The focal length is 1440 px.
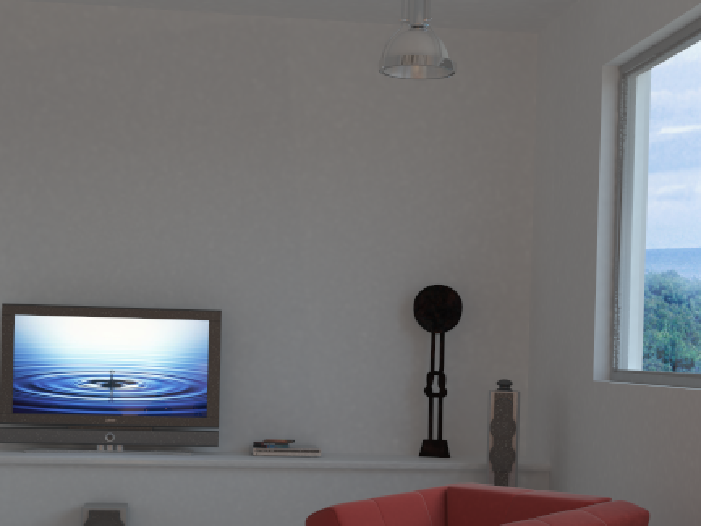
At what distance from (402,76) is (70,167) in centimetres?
294

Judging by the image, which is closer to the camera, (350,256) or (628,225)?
(628,225)

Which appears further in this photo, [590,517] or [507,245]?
[507,245]

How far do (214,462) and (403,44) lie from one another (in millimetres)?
3032

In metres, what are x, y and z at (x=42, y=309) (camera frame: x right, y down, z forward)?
(-1.92, 0.30, 9.03)

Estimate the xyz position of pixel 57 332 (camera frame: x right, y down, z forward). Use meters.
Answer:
(-1.83, 0.44, 9.03)

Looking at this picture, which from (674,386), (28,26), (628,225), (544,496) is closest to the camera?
(544,496)

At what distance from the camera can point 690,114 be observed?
7184mm

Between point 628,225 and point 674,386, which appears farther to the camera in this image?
point 628,225

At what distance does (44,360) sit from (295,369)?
5.28 feet

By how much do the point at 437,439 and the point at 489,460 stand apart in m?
0.73

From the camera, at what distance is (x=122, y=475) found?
8.68m

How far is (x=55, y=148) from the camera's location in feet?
30.6

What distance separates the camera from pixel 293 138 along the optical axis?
31.3 ft

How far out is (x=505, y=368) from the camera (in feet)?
31.6

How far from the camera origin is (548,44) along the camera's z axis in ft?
31.2

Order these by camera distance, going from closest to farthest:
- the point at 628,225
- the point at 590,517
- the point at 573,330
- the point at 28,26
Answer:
the point at 590,517 → the point at 628,225 → the point at 573,330 → the point at 28,26

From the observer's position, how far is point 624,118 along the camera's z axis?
820cm

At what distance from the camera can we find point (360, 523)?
600cm

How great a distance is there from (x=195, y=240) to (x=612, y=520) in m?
4.37

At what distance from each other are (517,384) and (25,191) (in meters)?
3.46

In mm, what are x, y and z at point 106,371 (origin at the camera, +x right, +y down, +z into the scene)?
(-1535, 685, 9056)

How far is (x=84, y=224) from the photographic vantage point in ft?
30.6
